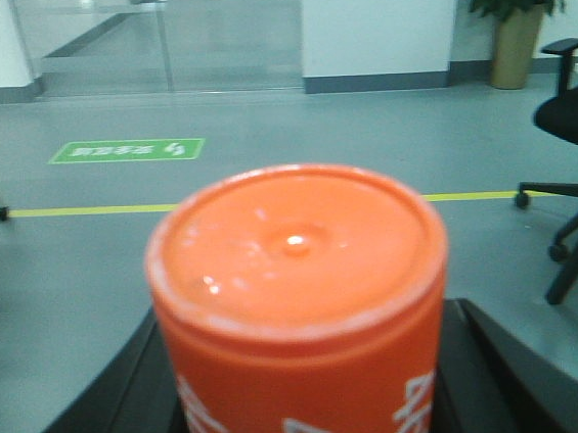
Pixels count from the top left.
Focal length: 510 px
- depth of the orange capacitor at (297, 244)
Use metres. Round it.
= 0.08
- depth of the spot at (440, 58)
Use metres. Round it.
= 3.20
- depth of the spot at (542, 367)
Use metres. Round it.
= 0.08
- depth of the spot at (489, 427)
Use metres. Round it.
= 0.08
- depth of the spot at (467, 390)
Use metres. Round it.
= 0.08
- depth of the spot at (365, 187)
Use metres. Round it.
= 0.09
